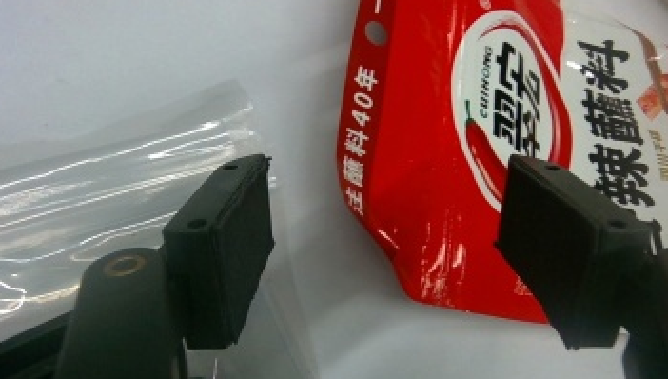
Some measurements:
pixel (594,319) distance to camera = 74 mm
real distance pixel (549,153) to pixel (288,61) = 107 mm
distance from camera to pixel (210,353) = 102 mm
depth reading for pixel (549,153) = 160 mm
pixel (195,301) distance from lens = 75 mm
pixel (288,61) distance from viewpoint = 148 mm
